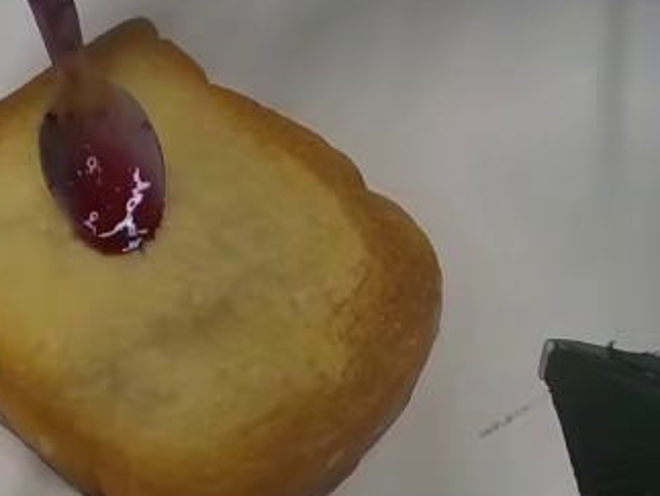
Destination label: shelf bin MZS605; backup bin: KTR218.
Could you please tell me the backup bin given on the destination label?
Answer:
KTR218
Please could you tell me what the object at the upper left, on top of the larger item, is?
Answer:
A spoon with red jam-like spread
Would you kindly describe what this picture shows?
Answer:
A spoon holding glossy red jam or a similar spread is over a golden-brown slice of bread on a whitish surface, with a dark object at the lower right edge.
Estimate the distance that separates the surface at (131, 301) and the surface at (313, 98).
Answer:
Best guess: 0.104 m.
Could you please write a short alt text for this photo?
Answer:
A spoon of dark red jam rests over a slice of toasted bread on a pale surface.
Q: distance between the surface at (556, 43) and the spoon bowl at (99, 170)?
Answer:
Just about 0.163 m.
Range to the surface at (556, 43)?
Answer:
Around 0.280 m.
